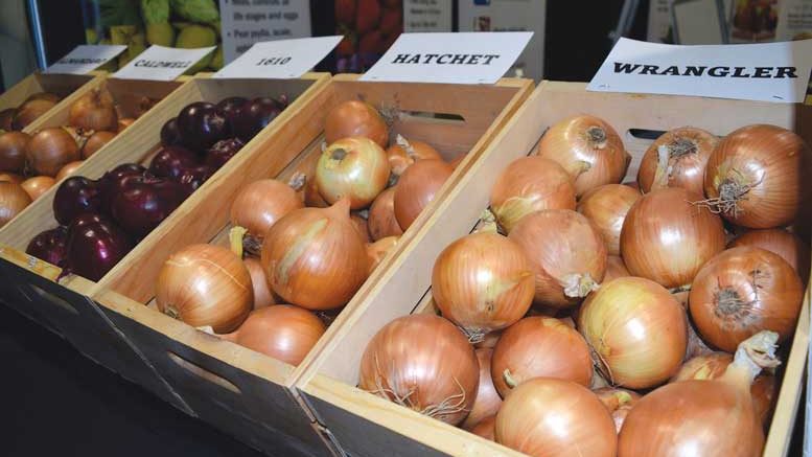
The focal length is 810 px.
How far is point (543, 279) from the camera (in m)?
0.741
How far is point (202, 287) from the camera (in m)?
0.799
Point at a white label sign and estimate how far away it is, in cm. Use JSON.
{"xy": [450, 58], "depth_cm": 105.1}
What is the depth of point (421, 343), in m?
0.683
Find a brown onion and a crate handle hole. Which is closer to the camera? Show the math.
Brown onion: pixel (423, 367), depth ≈ 67.1 cm
Crate handle hole: pixel (203, 373), depth ≈ 78.0 cm
Compare the depths: 67.1 < 78.0
Answer: brown onion
